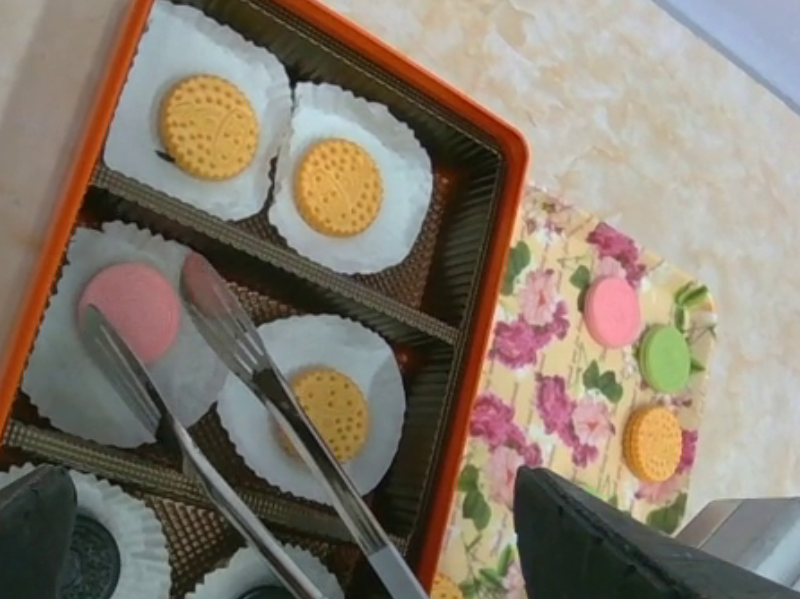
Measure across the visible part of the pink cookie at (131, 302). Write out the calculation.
Actual size ≈ 4.4 cm
Opposite edges: (97, 275), (176, 337)
Apparent size = √((176 − 97)² + (337 − 275)²) = 100 px
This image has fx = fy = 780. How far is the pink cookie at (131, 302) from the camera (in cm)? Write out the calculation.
Distance = focal length × actual size ÷ apparent size = 780 × 4.4 ÷ 100 = 34.3 cm
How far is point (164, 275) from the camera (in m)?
0.343
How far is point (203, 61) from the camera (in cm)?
35.7
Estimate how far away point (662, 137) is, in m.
0.524
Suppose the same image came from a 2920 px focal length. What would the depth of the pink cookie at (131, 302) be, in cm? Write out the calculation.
Distance = focal length × actual size ÷ apparent size = 2920 × 4.4 ÷ 100 = 128.5 cm
